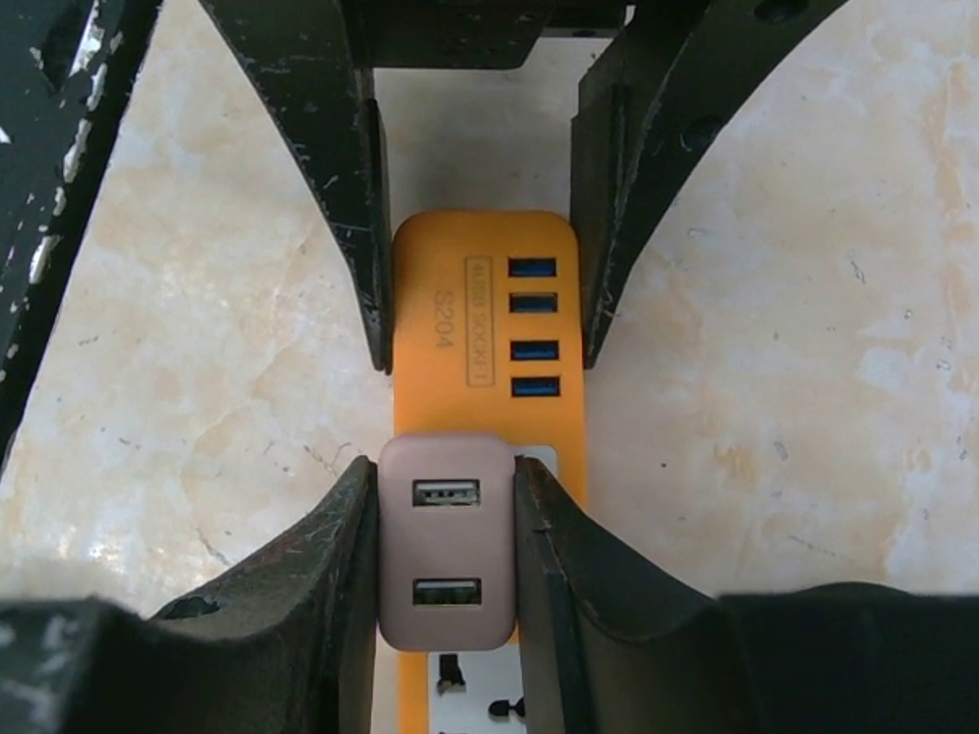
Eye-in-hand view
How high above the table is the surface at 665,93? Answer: Its height is 8.9 cm.
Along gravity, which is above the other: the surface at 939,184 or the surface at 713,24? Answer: It's the surface at 713,24.
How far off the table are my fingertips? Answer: I'd estimate 5.9 cm.
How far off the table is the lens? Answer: It's 20.9 cm up.
